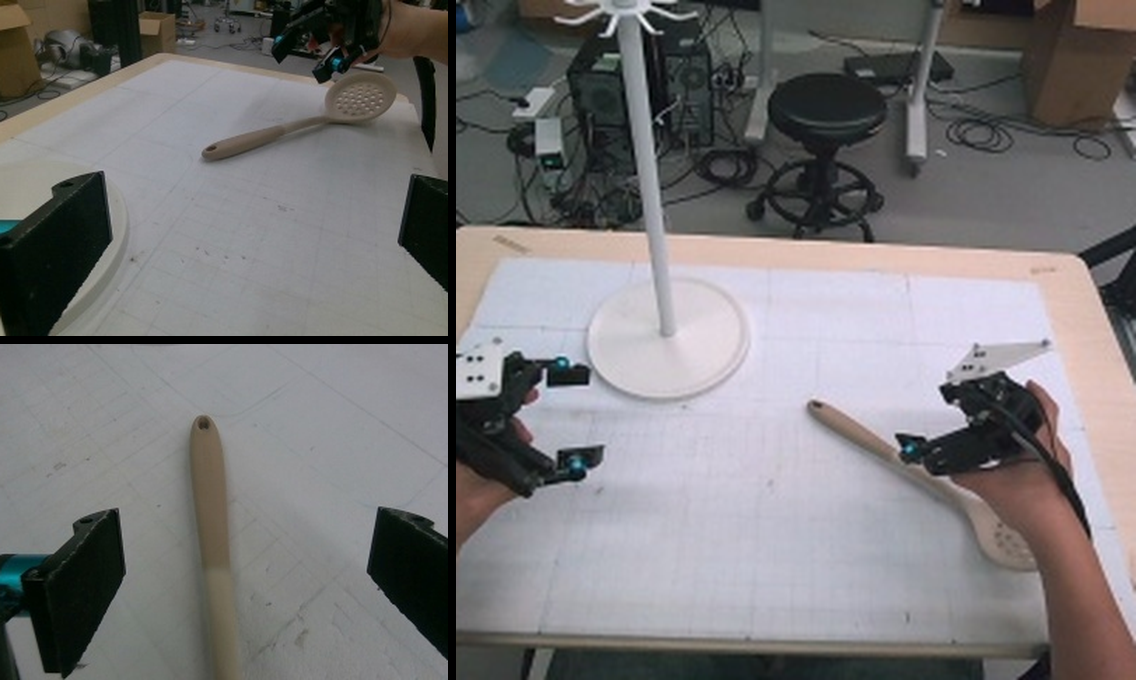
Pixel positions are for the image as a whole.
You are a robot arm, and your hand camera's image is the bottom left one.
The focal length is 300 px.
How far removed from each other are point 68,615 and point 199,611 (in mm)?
109

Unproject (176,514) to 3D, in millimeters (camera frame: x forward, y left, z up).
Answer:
(192, 30, -1)

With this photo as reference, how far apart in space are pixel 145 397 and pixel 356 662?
23.0cm

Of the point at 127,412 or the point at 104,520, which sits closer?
the point at 104,520

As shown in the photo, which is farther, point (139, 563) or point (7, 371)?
point (7, 371)

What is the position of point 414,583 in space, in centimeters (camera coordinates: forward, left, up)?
(8.2, -5.0, -1.9)

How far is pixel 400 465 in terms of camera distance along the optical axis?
8.55 inches

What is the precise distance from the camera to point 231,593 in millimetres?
166

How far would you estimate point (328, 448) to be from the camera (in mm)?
223

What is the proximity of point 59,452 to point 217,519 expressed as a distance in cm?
12.9

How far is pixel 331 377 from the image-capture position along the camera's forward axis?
10.05 inches

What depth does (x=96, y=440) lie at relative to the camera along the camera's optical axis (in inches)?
8.70

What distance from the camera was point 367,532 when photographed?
7.61 inches

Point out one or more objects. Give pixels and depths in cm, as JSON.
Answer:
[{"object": "handle", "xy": [216, 528], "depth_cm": 18.0}]

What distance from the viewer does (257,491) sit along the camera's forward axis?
0.672 feet

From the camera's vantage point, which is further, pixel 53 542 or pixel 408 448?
pixel 408 448

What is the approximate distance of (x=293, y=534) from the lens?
0.192 metres

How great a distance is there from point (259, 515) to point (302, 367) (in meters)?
0.148
